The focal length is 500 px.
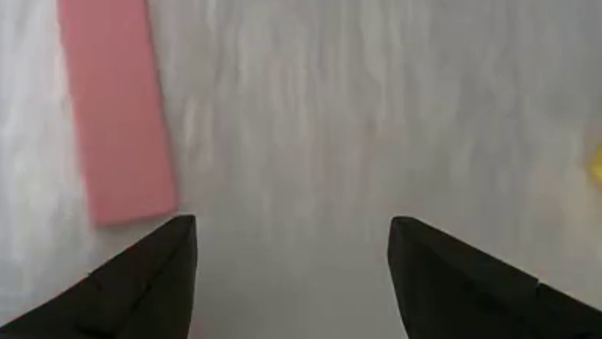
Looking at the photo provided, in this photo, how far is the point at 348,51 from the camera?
0.586 feet

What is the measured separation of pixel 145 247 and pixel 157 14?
96 millimetres

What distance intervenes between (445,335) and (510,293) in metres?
0.015

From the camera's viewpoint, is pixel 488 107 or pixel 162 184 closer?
pixel 162 184

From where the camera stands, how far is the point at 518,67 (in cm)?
20.6

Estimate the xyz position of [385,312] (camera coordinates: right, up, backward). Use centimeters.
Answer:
(2.7, -4.7, -17.2)

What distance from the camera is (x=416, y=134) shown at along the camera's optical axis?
18.5cm

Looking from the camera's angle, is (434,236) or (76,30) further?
(76,30)

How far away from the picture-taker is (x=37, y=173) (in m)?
0.135

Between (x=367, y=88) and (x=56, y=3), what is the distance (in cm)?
10.5

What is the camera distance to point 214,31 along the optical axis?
6.32 inches

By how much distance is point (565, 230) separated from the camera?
0.672 ft

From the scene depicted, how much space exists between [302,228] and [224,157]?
0.034 m

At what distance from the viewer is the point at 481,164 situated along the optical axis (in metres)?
0.194

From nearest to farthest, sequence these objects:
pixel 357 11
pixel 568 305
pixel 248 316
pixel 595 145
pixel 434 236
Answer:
pixel 568 305, pixel 434 236, pixel 248 316, pixel 357 11, pixel 595 145

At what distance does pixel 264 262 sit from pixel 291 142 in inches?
1.58

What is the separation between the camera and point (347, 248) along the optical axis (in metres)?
0.169

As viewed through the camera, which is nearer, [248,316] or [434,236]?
[434,236]

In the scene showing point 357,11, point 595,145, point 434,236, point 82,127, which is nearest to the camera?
point 434,236

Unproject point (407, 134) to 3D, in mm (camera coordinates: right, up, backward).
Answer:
(37, 12, -183)

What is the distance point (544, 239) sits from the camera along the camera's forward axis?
7.88 inches

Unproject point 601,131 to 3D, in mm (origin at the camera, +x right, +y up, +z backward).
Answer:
(120, 15, -218)

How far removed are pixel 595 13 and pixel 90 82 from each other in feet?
0.683
